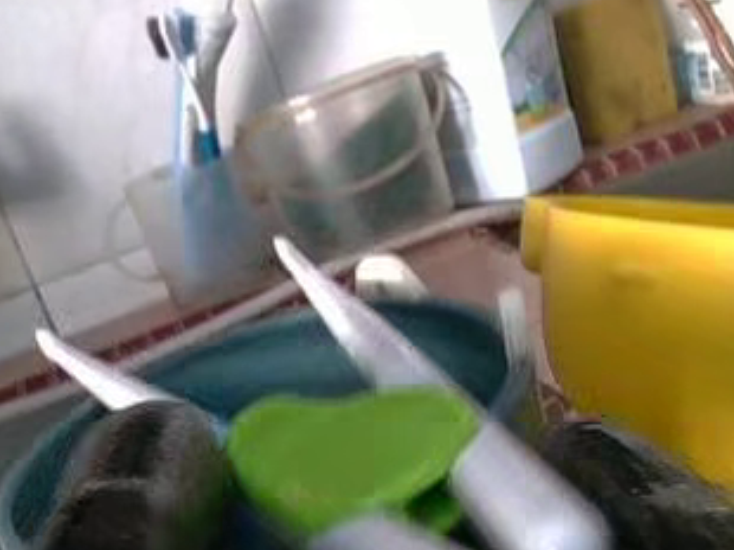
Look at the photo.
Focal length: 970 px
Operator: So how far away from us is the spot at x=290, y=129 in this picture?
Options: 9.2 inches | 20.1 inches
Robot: 20.1 inches
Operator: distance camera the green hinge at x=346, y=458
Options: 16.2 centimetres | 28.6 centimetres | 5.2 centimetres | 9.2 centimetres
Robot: 9.2 centimetres
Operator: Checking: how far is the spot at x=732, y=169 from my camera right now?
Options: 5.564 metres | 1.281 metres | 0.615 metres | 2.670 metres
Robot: 0.615 metres
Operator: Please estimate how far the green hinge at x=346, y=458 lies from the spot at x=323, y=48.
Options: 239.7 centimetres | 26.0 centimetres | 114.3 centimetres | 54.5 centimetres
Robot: 54.5 centimetres
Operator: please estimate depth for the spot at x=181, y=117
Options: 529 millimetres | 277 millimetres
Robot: 529 millimetres
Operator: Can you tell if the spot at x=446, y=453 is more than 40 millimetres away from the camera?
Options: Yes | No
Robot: Yes
